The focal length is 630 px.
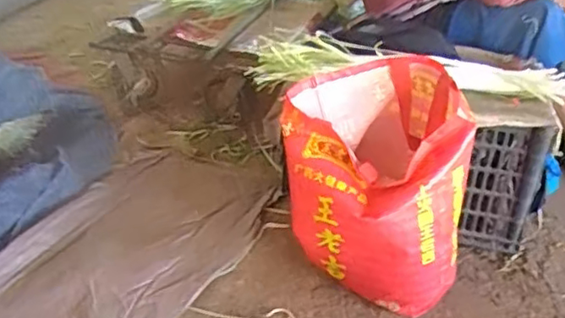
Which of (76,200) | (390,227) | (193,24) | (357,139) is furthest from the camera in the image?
(193,24)

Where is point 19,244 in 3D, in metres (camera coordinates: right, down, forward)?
(-0.476, 0.155, 1.140)

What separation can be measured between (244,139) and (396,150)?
53.0cm

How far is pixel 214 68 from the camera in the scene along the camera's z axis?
1.604 metres

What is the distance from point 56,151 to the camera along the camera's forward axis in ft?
4.553

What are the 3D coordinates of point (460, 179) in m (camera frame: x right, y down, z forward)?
(0.291, 0.034, 1.024)

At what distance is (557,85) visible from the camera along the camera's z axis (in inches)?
50.76

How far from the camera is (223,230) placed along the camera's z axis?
1288 millimetres

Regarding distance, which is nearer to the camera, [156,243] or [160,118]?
[156,243]

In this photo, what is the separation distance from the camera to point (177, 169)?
4.842ft

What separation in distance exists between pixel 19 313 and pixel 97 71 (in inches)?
36.64

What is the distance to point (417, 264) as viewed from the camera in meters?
1.057

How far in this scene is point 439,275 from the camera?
1098mm

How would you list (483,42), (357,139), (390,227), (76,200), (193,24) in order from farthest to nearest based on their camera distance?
(193,24) → (483,42) → (76,200) → (357,139) → (390,227)

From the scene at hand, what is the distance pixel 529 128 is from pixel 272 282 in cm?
55.1

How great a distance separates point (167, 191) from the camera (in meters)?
1.394

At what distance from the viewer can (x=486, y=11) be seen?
1.501m

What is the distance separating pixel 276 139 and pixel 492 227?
47.4 cm

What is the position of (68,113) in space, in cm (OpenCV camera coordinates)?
(-51.5, -10.9, 151.4)

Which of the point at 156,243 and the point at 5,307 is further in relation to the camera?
the point at 156,243

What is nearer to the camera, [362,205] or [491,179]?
[362,205]

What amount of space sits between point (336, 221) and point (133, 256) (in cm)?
41.1

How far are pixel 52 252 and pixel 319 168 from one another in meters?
0.524
